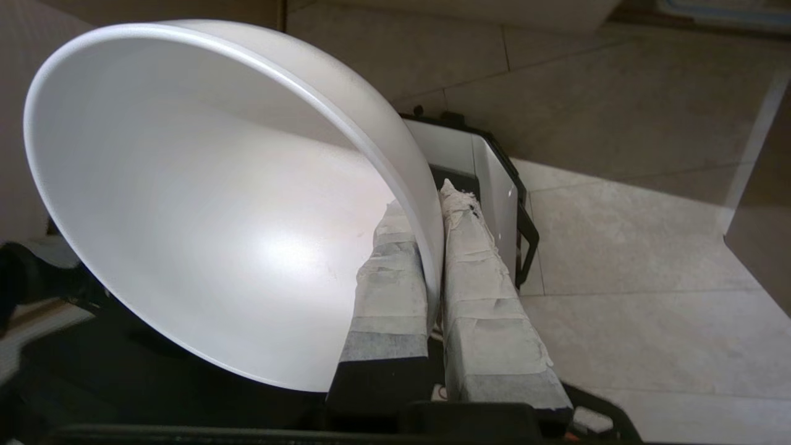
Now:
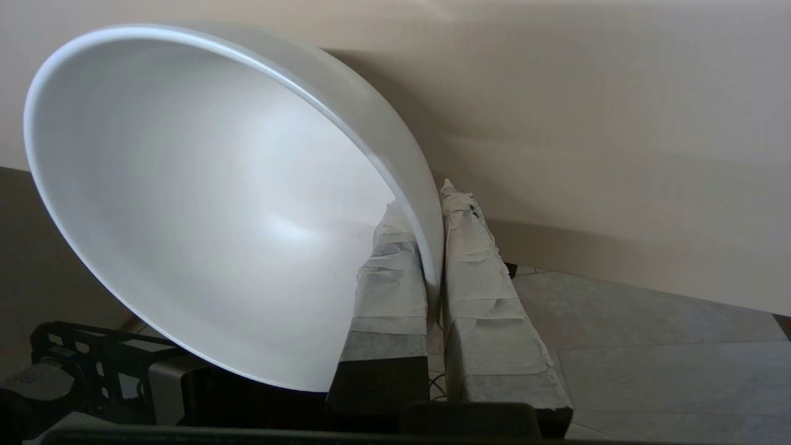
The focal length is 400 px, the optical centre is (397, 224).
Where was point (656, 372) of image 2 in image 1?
[662, 421]
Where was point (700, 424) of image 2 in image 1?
out of view
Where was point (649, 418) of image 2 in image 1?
out of view
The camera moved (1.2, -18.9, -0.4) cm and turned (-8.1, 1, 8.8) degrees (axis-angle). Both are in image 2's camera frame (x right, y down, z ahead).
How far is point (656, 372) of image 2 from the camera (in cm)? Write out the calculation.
Match in image 1: (662, 421)
Lens distortion: small
Without the rotation = (662, 421) rotated by (8.1, -1, -8.8) degrees = (661, 315)
Parallax in y = 315 − 372 = -57 px
Pixels from centre = 315 − 224 = 91 px
Depth = (focal length × move down − pixels from centre × move ahead) / parallax = (400 × (-18.9) − 91 × (-0.4)) / (-57) = (-7560 − (-36.4)) / (-57) = -7523.6 / (-57) = 132.0 cm
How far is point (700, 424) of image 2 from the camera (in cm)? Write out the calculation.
Match in image 1: out of view, so can't triangulate
Depth ≈ 137.0 cm
